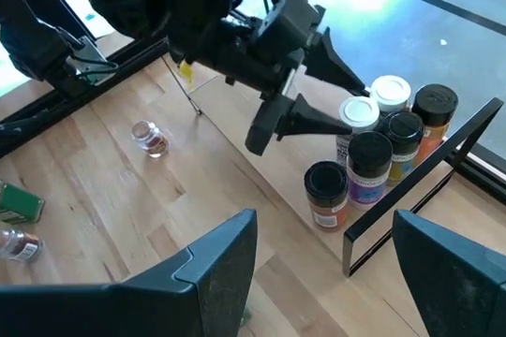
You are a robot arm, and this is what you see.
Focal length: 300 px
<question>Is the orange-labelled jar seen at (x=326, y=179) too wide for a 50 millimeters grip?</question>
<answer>No</answer>
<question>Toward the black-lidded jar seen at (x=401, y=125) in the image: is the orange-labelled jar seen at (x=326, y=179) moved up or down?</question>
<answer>up</answer>
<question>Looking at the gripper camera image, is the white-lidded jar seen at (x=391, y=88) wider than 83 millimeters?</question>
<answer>No</answer>
